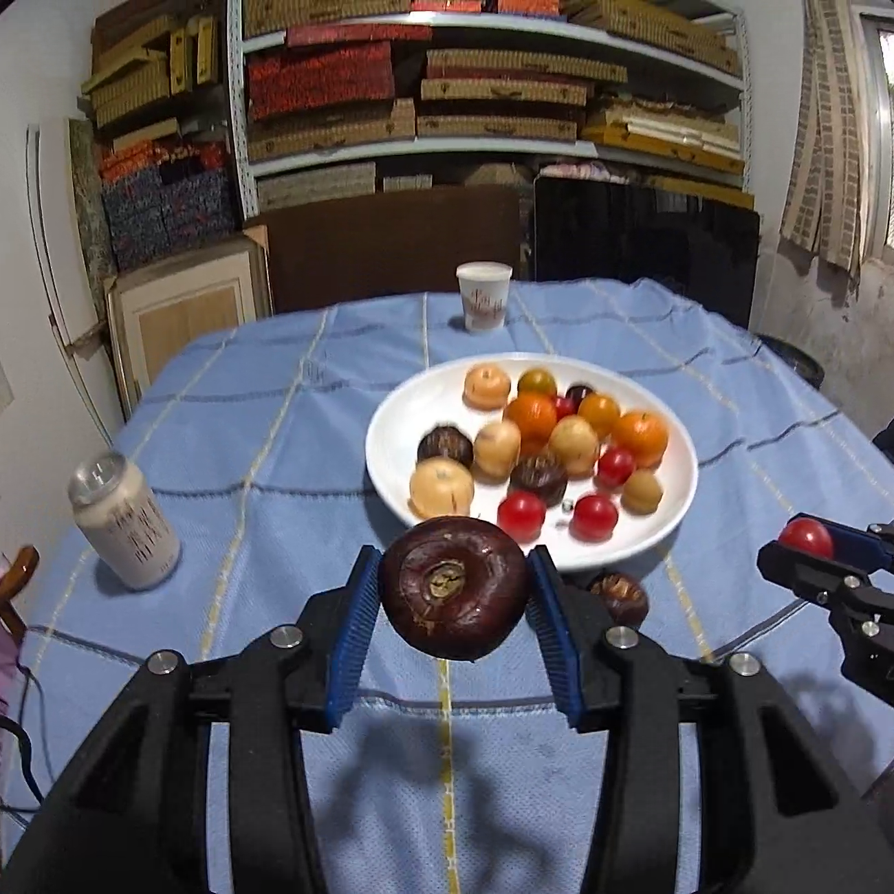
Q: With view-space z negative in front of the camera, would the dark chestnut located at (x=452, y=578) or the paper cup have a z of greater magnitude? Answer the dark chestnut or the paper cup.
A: the paper cup
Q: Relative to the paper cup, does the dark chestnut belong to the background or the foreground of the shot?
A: the foreground
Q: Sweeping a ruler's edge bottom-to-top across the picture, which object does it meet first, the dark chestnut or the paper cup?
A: the dark chestnut
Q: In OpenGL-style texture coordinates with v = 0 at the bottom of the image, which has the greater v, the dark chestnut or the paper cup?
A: the paper cup
